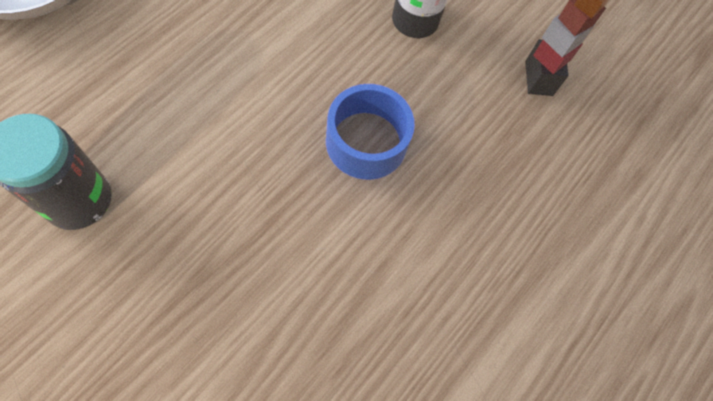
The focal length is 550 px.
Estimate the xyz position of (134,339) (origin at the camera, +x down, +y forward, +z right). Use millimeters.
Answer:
(131, 514, -209)

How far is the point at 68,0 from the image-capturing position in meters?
0.610

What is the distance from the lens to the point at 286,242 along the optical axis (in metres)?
0.561

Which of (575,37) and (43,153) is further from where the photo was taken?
(575,37)

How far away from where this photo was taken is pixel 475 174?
608 millimetres

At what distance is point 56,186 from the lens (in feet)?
1.510

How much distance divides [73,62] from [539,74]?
1.735 feet

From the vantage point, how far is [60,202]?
1.584 ft

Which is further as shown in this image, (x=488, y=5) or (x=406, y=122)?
(x=488, y=5)

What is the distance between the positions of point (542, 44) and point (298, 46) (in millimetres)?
279

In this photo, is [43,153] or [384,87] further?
[384,87]

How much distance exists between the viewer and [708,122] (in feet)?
2.165

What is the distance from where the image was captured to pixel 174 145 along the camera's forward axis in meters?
0.590

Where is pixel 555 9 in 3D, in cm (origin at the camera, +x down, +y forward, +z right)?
(-24.8, 70.6, 25.8)

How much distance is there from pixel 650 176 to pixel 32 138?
0.630 meters

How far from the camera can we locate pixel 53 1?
0.591 m

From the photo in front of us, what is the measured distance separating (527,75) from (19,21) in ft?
1.969
